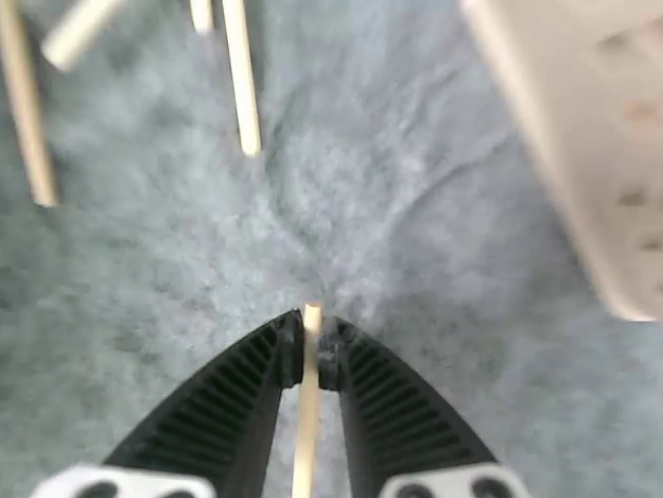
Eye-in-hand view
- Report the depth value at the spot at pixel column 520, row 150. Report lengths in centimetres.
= 15.8
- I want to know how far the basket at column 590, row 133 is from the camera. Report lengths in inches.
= 5.2
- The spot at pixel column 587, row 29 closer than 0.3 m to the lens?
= yes
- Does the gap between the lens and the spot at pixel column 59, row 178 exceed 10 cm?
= yes
